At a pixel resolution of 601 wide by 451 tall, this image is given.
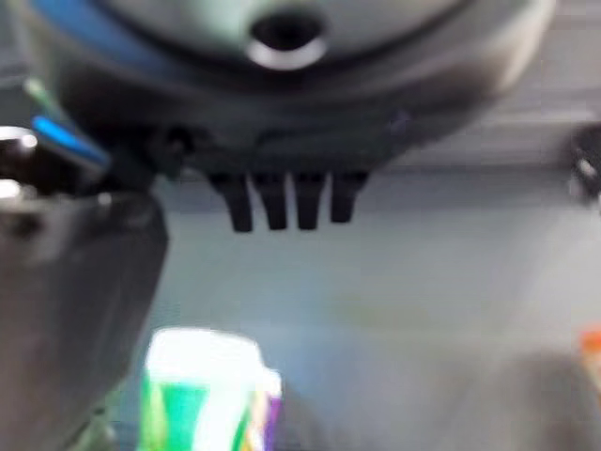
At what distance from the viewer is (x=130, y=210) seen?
63mm

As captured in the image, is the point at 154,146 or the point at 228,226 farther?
the point at 228,226

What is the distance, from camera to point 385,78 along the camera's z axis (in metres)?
0.049

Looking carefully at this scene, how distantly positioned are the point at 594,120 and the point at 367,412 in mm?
493

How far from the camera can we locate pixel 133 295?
2.82 inches

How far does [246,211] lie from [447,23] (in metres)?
0.083

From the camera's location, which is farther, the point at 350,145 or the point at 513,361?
the point at 513,361

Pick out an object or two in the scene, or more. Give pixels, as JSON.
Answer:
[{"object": "cup", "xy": [206, 394]}]

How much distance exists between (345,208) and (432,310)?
0.323 meters

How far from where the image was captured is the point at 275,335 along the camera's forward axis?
388 millimetres

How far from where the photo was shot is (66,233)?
4.9cm

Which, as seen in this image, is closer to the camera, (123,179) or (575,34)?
(123,179)

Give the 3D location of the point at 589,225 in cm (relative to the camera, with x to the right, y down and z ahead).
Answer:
(40.9, -1.5, 39.5)

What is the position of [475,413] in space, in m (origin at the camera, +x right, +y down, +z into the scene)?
(0.195, 0.198, 0.313)

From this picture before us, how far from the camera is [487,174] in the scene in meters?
0.455

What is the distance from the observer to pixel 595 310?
344 millimetres

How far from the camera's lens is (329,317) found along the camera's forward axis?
38.9cm

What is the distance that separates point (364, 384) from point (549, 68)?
437 millimetres
